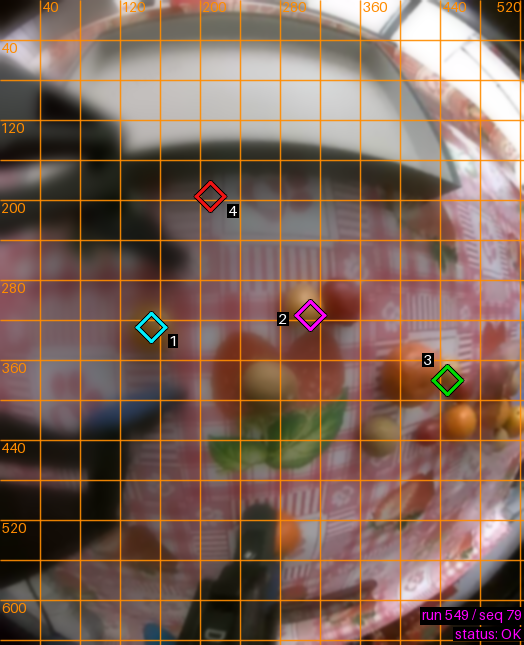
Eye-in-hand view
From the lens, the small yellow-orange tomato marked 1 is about 11.0 cm away.
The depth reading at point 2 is 11.9 cm.
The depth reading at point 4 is 12.7 cm.
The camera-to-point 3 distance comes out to 13.6 cm.
